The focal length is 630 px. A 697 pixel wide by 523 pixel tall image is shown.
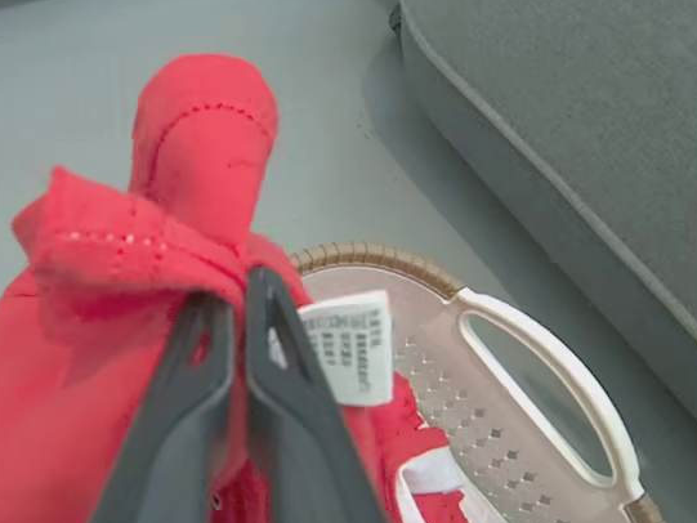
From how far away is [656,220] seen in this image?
1.343 feet

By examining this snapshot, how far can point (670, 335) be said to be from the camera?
0.436 m

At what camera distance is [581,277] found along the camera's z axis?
1.592 ft

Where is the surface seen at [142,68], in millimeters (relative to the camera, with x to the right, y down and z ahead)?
(-197, -188, 591)

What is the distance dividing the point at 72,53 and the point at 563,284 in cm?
49.7

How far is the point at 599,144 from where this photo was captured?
0.420 meters

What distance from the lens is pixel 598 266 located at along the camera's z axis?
1.514 ft

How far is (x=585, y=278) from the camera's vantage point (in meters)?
0.482

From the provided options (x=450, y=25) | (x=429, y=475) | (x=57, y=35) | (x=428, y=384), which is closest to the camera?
(x=429, y=475)

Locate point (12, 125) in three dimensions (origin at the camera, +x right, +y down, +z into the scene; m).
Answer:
(-0.295, -0.123, 0.518)

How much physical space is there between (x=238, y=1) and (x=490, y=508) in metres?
0.553

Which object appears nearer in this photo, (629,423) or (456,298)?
(456,298)

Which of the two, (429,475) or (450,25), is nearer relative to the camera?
(429,475)

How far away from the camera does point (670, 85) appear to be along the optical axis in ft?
1.234

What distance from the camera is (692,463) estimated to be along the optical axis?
51.5cm

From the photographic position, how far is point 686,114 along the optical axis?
0.375m

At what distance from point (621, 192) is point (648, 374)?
198 millimetres

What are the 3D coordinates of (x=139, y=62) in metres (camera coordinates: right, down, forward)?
(-0.200, -0.195, 0.593)

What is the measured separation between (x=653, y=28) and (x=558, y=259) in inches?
6.94

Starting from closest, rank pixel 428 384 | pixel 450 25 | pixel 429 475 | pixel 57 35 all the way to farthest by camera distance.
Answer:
pixel 429 475
pixel 428 384
pixel 450 25
pixel 57 35

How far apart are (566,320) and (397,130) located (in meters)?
0.229

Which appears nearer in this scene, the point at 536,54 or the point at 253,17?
the point at 536,54

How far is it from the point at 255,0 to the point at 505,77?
1.118 feet
